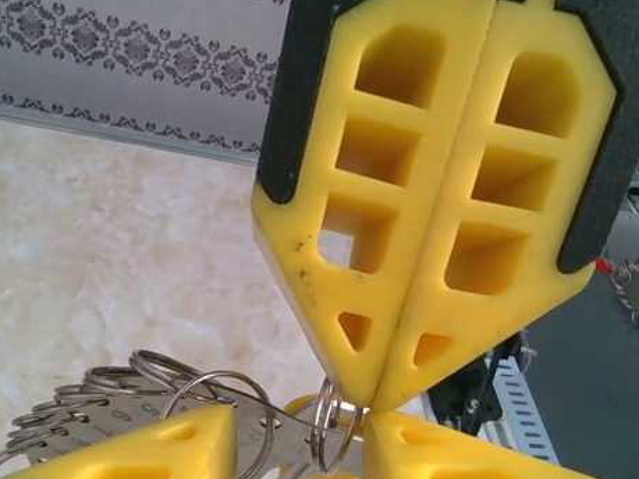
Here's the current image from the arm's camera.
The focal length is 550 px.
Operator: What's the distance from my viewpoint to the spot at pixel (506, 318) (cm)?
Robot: 8.4
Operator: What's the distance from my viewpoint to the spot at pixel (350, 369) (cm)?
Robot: 8.5
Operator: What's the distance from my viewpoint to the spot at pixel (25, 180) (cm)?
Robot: 54.8
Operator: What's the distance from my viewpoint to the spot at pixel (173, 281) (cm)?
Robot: 52.2
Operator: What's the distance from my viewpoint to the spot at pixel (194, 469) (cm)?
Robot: 6.9
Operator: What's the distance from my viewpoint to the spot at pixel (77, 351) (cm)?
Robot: 44.0
